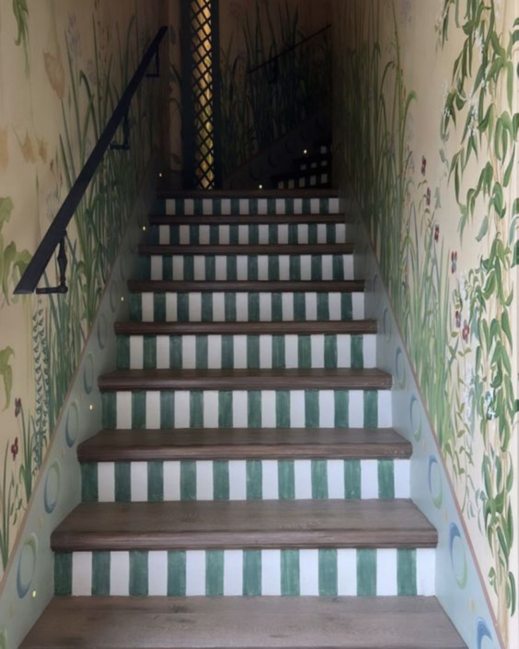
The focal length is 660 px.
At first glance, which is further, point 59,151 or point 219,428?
point 219,428

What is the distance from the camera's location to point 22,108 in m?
1.75

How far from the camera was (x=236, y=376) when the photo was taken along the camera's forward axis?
268 centimetres

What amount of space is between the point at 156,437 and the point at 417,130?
1419 millimetres

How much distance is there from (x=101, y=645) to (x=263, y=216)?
2.82 metres

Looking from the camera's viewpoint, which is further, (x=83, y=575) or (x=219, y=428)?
(x=219, y=428)

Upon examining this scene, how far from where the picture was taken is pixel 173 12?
5.07 m

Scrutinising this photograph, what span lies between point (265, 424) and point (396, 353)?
588 mm

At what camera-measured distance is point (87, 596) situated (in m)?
1.99

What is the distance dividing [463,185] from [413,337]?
743 mm

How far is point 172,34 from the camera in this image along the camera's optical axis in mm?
5051

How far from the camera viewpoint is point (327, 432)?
8.25ft

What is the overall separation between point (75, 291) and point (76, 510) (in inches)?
29.6

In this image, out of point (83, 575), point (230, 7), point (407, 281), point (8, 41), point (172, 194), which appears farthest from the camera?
point (230, 7)

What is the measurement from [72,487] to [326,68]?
4.91 meters

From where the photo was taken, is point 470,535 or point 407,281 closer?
point 470,535

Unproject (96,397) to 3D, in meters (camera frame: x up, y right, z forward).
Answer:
(-0.28, -0.64, 2.57)

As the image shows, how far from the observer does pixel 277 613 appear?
6.17 ft

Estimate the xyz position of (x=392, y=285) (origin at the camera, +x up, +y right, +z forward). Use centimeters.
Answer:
(16, 53, 265)

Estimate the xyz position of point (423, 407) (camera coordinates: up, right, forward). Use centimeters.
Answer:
(-27, 53, 213)

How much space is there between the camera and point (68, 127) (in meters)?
2.23

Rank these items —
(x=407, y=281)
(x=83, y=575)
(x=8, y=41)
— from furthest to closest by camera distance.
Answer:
(x=407, y=281), (x=83, y=575), (x=8, y=41)

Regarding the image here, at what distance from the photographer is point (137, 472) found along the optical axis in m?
2.29
